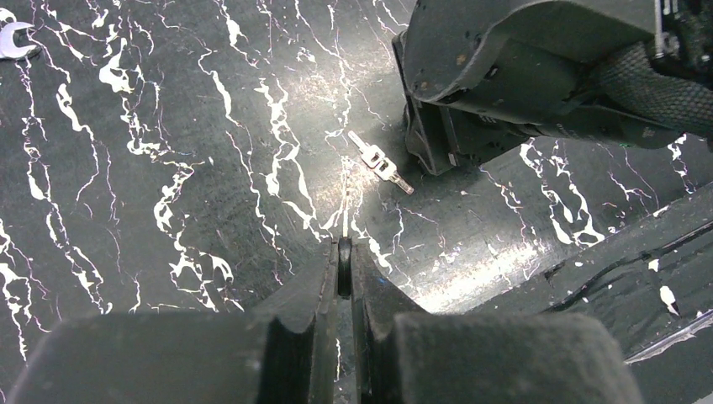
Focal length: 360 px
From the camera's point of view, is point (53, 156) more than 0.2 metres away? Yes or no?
Yes.
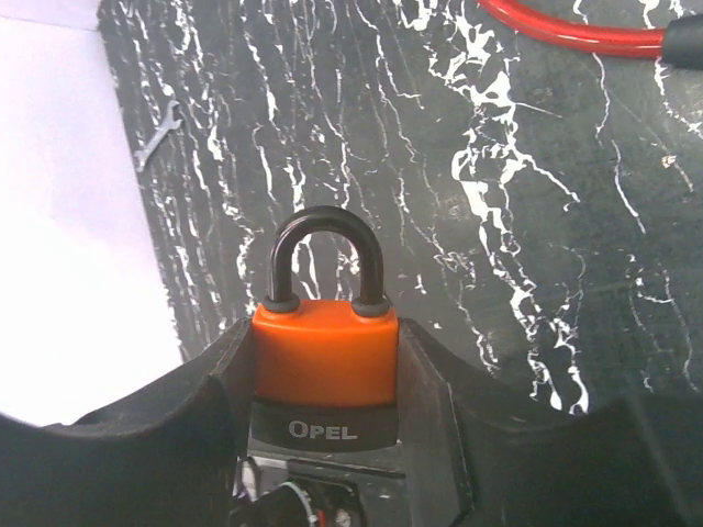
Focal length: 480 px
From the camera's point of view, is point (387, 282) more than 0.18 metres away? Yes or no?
Yes.
